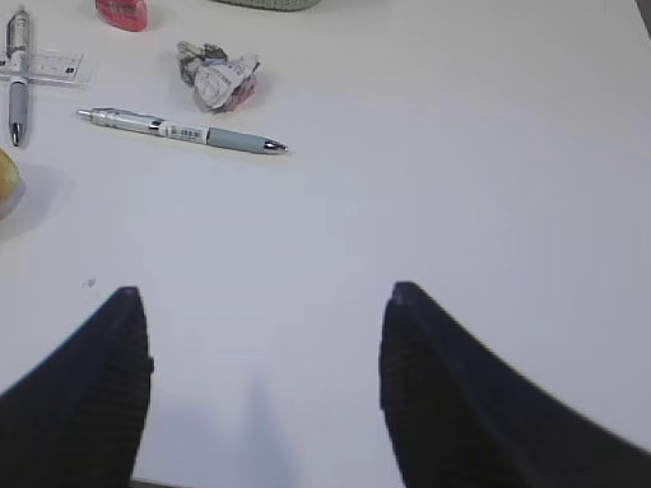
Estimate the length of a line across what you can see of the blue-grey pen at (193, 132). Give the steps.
Real size: about 14.8 cm
Opposite edges: (78, 111), (286, 150)
Size in pixels = sqrt((286 - 78)^2 + (150 - 111)^2) = 212 px
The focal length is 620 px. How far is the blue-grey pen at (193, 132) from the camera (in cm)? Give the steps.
Distance from the camera = focal length * real size / size in pixels = 620 * 14.8 / 212 = 43.3 cm
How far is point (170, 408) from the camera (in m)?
0.321
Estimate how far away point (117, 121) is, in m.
0.432
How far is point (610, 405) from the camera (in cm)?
33.1
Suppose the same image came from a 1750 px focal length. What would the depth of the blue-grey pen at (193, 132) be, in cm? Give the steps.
Distance from the camera = focal length * real size / size in pixels = 1750 * 14.8 / 212 = 122.2 cm
